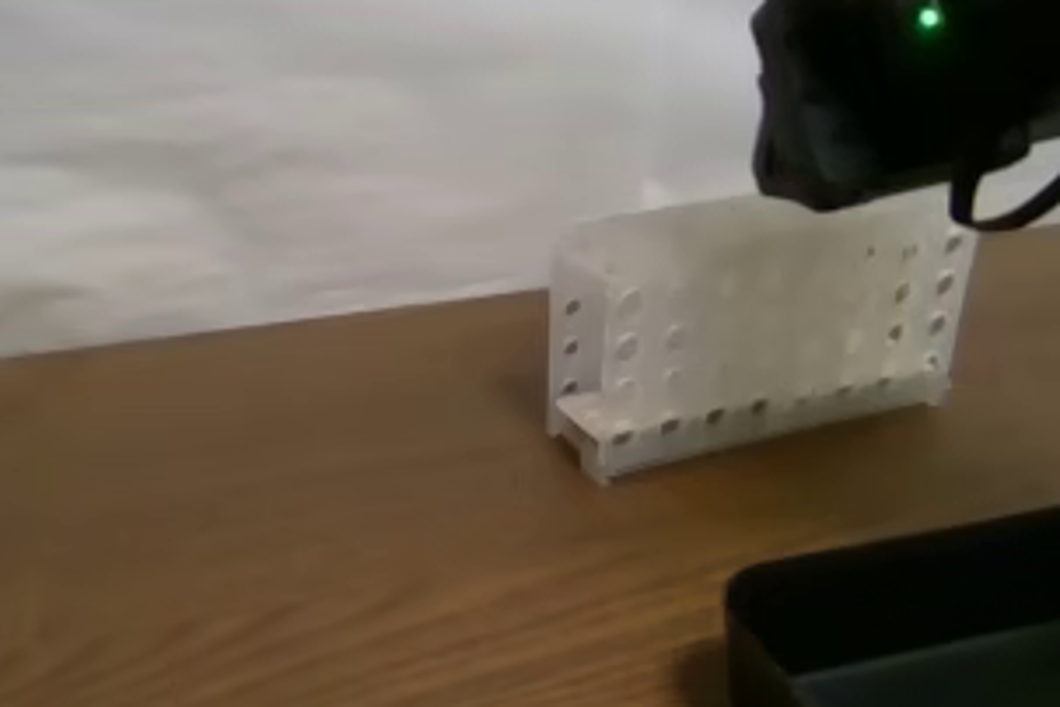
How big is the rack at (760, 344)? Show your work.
True span ≈ 18.9 cm
Edges: (545, 364), (971, 264)
Span in the image = √((971 - 545)² + (364 - 264)²) = 438 px
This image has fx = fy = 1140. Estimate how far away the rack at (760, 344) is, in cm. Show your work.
Depth = focal length × true span / span in the image = 1140 × 18.9 / 438 = 49.2 cm
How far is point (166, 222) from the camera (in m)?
0.605
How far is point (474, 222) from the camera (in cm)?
63.4
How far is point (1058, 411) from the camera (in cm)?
50.7
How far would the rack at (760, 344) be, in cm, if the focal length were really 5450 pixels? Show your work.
Depth = focal length × true span / span in the image = 5450 × 18.9 / 438 = 235.2 cm
